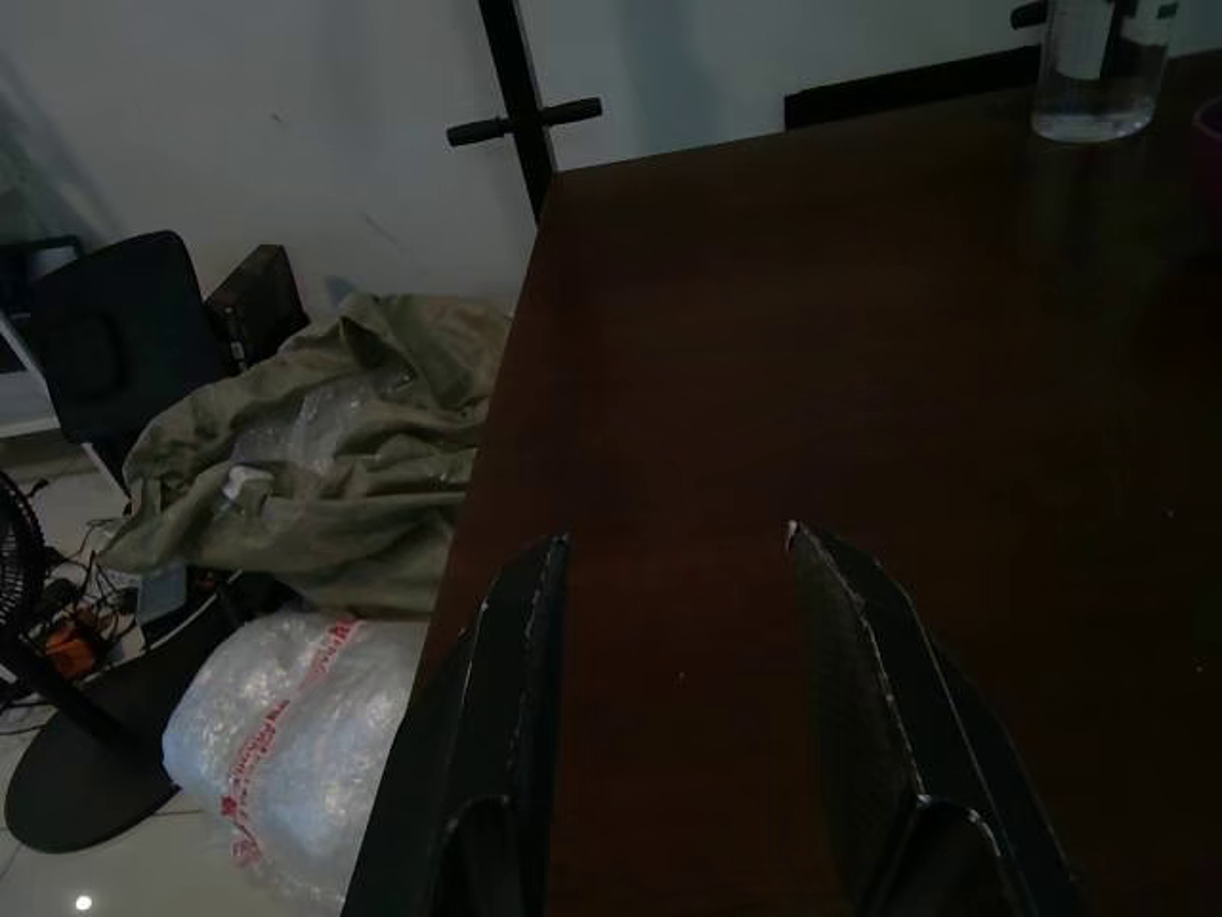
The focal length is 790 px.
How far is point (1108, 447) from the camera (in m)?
0.324
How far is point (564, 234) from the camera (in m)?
0.624
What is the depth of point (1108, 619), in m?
0.264
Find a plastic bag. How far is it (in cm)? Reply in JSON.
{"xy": [277, 736], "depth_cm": 84.1}
